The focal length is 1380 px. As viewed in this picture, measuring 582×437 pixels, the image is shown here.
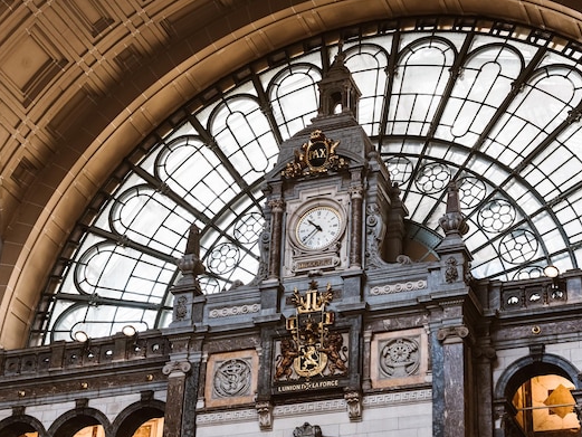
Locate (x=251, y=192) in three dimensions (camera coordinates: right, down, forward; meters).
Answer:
(-1.15, -0.76, 40.49)

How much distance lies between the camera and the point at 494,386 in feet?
106

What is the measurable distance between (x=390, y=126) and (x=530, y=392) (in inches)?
348

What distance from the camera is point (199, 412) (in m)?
33.7

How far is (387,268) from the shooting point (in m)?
33.8

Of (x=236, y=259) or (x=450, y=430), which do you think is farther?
(x=236, y=259)

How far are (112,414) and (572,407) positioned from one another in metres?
11.7

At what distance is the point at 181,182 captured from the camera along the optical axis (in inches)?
1625

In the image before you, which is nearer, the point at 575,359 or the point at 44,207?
the point at 575,359

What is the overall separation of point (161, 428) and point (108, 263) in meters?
5.13

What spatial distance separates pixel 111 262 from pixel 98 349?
436 centimetres

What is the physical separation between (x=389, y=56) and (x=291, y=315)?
10345 mm

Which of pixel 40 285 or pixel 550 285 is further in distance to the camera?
pixel 40 285

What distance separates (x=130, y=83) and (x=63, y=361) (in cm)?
953

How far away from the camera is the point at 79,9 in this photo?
4024cm

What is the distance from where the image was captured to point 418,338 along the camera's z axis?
32.6m

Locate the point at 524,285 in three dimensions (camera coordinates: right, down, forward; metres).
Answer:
(5.63, 1.62, 33.22)

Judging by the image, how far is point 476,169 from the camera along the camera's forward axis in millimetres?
38332

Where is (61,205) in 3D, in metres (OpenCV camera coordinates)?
(-6.89, -0.40, 41.34)

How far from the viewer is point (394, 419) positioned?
3182cm

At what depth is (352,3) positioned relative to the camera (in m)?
41.3
